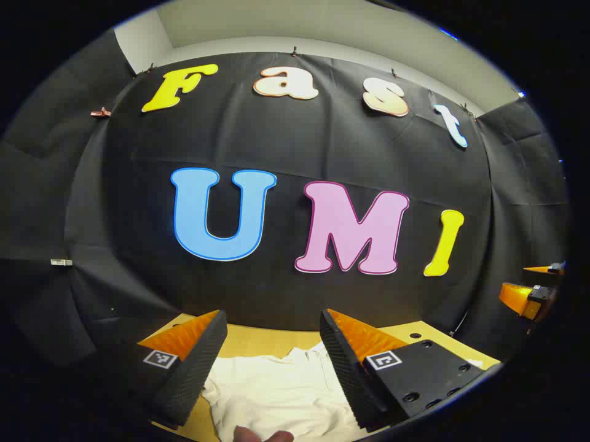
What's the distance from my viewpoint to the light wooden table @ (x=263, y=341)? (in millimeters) That's 582 millimeters.
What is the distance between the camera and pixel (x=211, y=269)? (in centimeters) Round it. Estimated at 58 centimeters.
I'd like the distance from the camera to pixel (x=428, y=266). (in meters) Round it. The camera is 0.63 meters from pixel (x=428, y=266).
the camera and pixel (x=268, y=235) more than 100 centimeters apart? no
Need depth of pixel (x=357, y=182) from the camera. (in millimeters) I'd estimate 581 millimeters.
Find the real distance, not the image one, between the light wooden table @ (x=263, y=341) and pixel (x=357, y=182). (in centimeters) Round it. It's about 70 centimeters.
